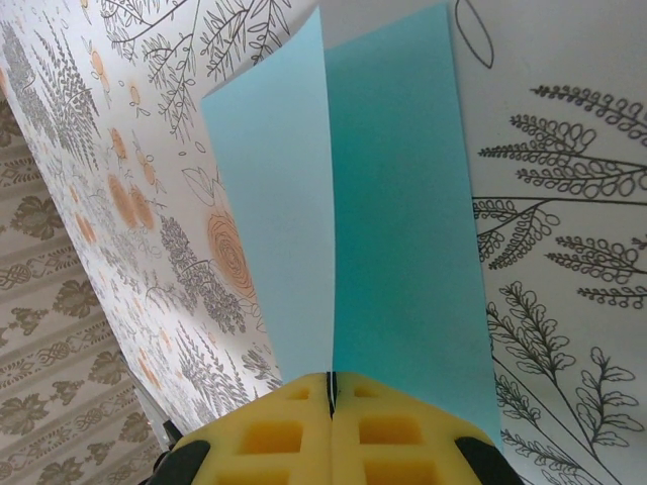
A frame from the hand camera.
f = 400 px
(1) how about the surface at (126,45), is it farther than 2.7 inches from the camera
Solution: yes
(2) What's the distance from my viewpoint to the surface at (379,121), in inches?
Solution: 3.4 inches
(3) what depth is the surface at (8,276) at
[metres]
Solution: 0.574 metres
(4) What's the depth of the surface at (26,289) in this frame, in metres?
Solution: 0.590 metres
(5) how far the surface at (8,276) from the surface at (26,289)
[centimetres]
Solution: 3.0 centimetres
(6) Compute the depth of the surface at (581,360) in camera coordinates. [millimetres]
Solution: 74 millimetres
